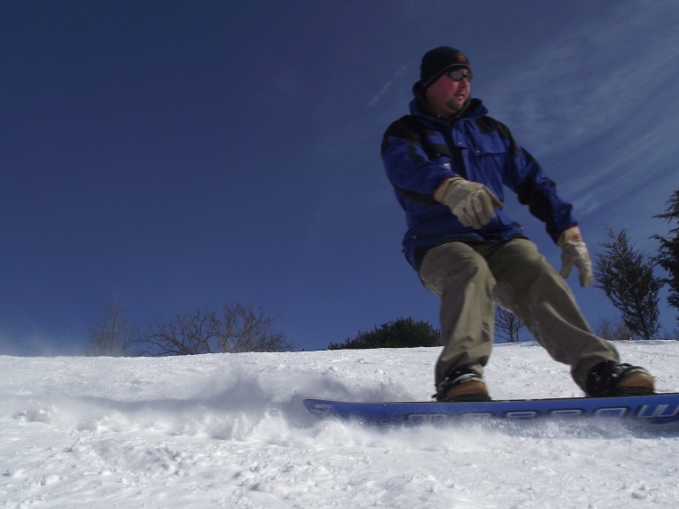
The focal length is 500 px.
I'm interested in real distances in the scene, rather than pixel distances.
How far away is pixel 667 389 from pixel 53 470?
290 centimetres

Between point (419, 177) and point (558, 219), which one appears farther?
point (558, 219)

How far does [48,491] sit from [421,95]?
2.51 metres

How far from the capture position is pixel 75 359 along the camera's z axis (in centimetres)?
369

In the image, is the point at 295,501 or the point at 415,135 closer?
the point at 295,501

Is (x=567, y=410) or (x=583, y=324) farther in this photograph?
(x=583, y=324)

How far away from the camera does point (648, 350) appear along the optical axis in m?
4.52

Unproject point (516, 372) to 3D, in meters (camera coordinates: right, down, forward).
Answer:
(1.13, 0.75, 3.26)

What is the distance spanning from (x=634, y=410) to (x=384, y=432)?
0.86 meters

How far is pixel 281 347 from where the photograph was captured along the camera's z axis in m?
26.8

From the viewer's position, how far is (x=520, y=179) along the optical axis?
118 inches

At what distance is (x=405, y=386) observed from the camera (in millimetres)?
2879

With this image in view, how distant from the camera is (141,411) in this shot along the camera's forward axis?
1.99 m

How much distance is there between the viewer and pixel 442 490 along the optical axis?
1070 millimetres

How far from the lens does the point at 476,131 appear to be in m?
2.80

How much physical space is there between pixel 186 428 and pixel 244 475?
0.63 meters

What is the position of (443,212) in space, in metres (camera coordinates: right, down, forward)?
(0.51, -0.21, 2.53)

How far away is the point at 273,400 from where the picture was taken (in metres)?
2.31

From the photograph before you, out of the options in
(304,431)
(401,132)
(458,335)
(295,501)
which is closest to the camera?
(295,501)

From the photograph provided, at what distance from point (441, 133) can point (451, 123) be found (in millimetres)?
115

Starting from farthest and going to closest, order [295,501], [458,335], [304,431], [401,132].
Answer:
[401,132], [458,335], [304,431], [295,501]

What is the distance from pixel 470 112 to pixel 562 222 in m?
0.81

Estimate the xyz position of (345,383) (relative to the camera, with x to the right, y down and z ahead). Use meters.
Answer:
(0.03, 0.75, 2.88)
